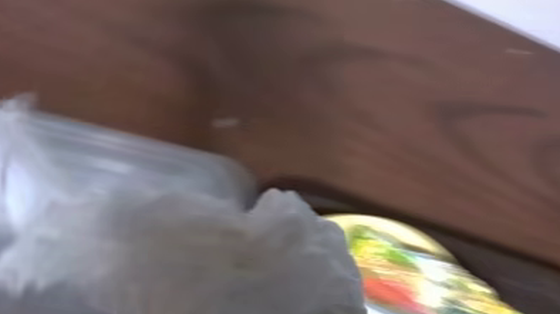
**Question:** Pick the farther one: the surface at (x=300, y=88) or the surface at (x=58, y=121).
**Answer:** the surface at (x=300, y=88)

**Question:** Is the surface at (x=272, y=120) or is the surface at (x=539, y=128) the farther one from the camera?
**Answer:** the surface at (x=539, y=128)

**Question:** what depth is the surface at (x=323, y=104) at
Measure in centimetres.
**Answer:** 33.4 cm

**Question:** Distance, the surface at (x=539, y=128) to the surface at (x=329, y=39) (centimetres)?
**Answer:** 19.1 cm

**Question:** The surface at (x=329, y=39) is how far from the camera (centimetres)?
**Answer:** 35.0 cm

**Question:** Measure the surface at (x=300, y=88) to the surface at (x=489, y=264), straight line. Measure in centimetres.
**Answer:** 18.8 cm

